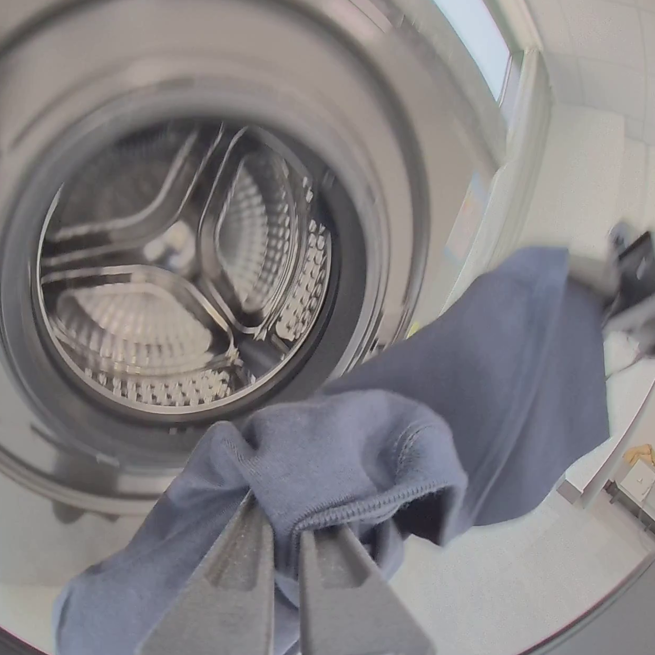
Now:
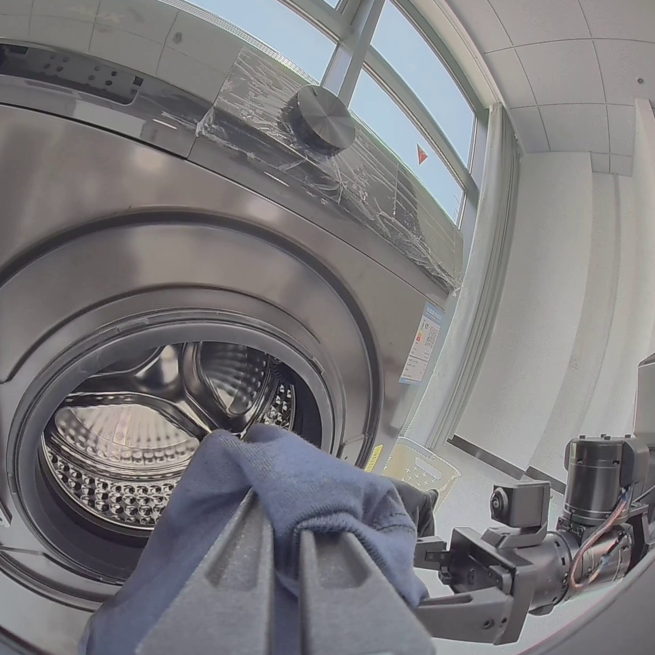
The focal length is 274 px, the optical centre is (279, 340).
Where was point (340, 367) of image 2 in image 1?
[389, 207]
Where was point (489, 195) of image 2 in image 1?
[518, 134]
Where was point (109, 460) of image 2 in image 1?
[112, 355]
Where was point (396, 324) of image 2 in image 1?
[446, 178]
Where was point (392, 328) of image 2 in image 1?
[442, 181]
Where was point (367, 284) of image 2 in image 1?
[422, 120]
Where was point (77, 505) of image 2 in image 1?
[73, 373]
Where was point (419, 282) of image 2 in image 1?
[468, 143]
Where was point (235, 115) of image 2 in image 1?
out of view
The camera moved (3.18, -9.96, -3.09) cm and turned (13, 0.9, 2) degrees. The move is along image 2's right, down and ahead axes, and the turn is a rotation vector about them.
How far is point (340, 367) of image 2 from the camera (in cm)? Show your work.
In image 1: (389, 207)
Lens distortion: too large to triangulate
Depth ≈ 28.3 cm
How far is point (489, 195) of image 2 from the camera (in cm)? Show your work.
In image 1: (518, 134)
Lens distortion: too large to triangulate
Depth ≈ 144.3 cm
